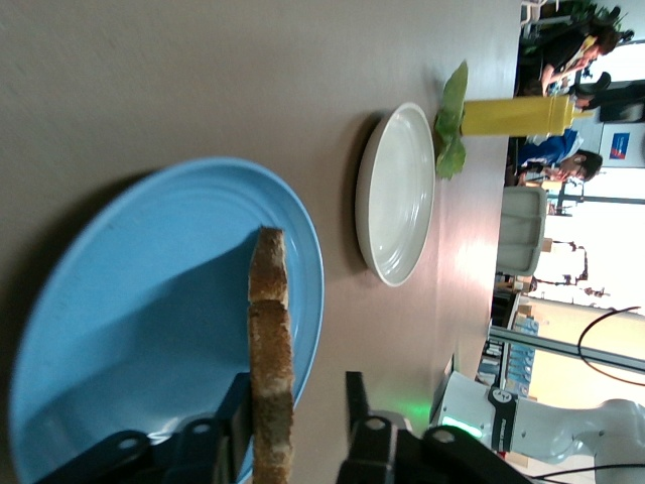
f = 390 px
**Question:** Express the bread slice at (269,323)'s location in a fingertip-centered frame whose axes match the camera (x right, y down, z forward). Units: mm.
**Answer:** (-12, -32, -8)

